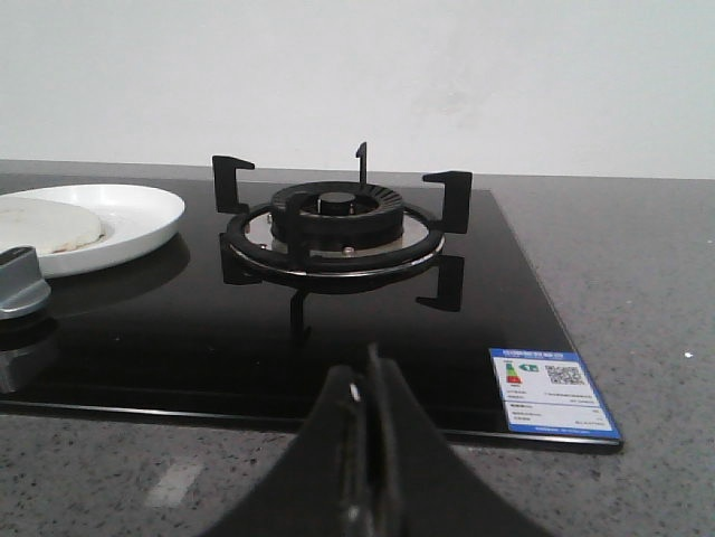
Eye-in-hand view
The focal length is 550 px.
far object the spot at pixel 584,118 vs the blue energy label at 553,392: the spot at pixel 584,118
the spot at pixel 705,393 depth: 27.6 cm
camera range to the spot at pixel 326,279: 38.0 cm
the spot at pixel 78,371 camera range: 27.6 cm
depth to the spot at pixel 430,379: 27.0 cm
